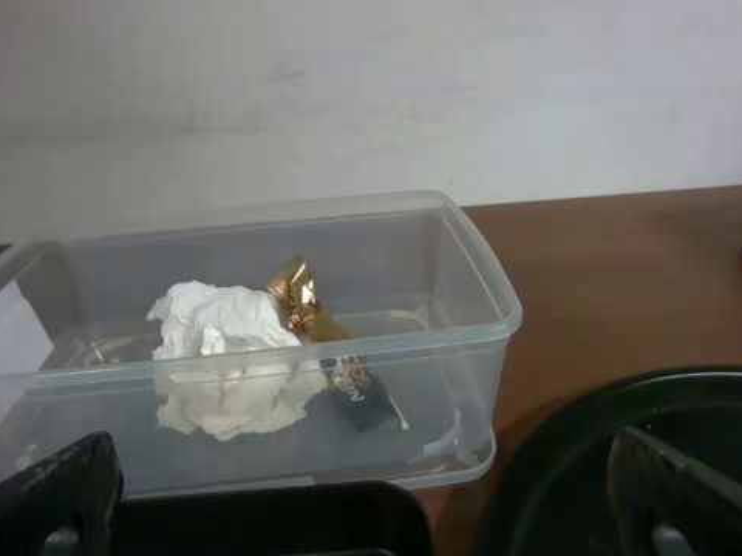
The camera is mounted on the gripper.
| the white tissue separation from fingertips | 0.167 metres. |
| fingers to the gold-brown wrapper near (360, 396) forward along the tool axis | 0.130 metres. |
| sideways offset of the gold-brown wrapper near (360, 396) from fingertips | 0.003 metres left. |
